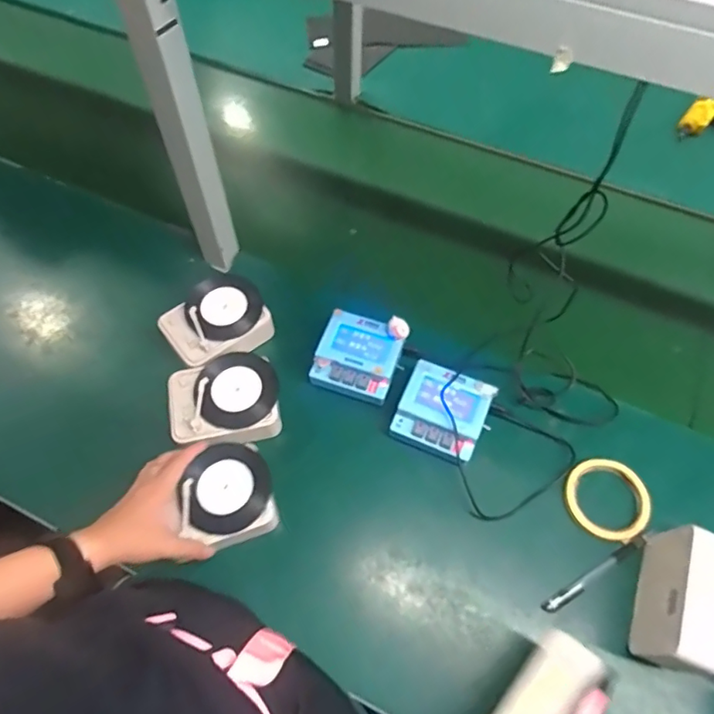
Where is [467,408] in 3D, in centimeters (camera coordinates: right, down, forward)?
(13.4, 6.2, 63.9)

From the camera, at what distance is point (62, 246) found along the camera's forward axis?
45.37 inches

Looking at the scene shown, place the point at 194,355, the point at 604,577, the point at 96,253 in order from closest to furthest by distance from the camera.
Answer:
the point at 604,577 < the point at 194,355 < the point at 96,253

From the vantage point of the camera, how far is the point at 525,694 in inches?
18.01

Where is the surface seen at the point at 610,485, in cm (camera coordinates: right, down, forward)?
(30.2, 15.3, 62.7)

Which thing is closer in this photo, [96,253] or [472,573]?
[472,573]

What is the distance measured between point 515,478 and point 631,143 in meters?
0.658

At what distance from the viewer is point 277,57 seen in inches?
50.05

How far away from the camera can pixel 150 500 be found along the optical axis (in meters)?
0.534

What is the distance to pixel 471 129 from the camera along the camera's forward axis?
3.104 feet

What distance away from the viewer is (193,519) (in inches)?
22.61

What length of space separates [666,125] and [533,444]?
26.97 inches

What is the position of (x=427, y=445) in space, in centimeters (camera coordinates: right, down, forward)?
(8.5, 10.7, 63.7)

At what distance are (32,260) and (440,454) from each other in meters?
1.058

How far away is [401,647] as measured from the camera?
57.9 cm

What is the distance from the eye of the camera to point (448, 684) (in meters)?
0.558

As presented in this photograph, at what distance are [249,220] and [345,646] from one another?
705 millimetres

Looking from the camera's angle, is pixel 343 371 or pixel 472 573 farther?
pixel 343 371

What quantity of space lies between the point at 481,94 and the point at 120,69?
0.835 meters

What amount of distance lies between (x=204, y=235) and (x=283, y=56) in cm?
75.7

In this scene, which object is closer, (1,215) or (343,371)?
(343,371)

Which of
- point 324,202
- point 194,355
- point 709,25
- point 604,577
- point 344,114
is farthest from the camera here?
point 344,114

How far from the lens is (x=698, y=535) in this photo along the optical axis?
516 mm
